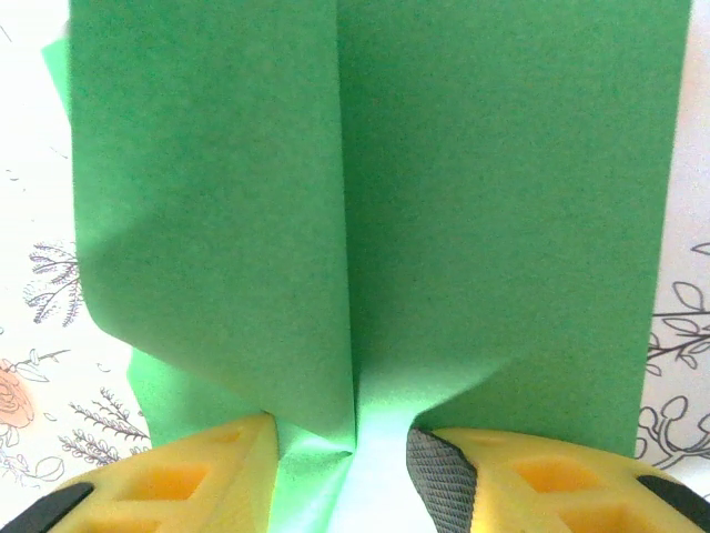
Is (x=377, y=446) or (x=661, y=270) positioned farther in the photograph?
(x=377, y=446)

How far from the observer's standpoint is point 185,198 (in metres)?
0.072

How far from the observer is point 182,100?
0.067 metres

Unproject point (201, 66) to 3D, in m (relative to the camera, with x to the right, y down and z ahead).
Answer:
(-0.024, -0.030, 0.065)

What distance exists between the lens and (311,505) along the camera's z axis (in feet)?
0.335

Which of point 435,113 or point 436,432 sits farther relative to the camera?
point 436,432

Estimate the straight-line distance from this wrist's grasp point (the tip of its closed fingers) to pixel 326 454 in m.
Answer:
0.011

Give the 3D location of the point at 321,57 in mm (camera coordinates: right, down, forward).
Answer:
(-5, -30, 62)

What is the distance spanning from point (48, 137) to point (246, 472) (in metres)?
0.075

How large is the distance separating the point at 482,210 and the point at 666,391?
0.041 meters

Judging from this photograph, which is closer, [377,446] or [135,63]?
[135,63]

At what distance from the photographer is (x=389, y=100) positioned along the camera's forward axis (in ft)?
0.206

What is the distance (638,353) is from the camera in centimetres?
6.7

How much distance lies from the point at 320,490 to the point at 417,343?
0.157 feet

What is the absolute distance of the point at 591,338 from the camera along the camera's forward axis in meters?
0.068

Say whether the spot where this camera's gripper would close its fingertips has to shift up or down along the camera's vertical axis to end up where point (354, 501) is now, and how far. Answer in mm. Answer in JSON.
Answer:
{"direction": "down", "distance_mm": 20}

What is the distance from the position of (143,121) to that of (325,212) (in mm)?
33

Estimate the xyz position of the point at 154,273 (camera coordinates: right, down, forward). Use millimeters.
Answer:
(-37, 1, 78)

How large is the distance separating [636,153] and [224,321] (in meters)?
0.069

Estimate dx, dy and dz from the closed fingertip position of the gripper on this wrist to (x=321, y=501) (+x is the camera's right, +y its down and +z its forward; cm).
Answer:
(-1.0, 2.0, 0.8)

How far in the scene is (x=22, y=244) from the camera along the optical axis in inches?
3.98

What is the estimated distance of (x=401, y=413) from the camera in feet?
0.283

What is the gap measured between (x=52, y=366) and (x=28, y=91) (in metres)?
0.074

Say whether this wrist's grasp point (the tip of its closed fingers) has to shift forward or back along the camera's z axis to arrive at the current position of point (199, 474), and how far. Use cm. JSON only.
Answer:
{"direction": "back", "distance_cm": 2.3}

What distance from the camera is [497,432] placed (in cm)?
7.9
